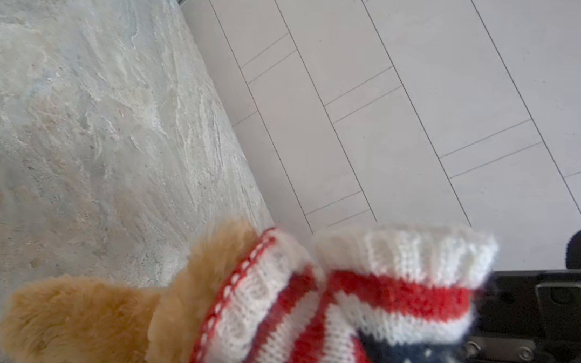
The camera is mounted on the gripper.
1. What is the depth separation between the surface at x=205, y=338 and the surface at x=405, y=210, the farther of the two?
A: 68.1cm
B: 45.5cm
A
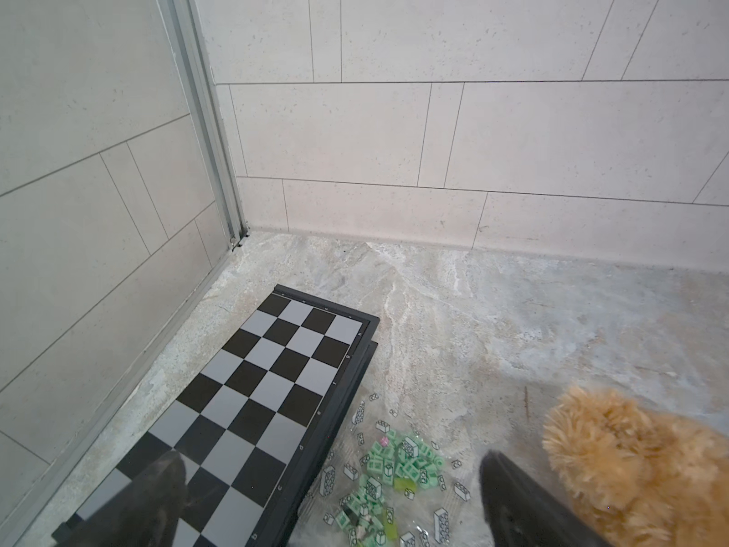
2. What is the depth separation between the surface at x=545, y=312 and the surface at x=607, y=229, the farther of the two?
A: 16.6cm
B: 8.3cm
B
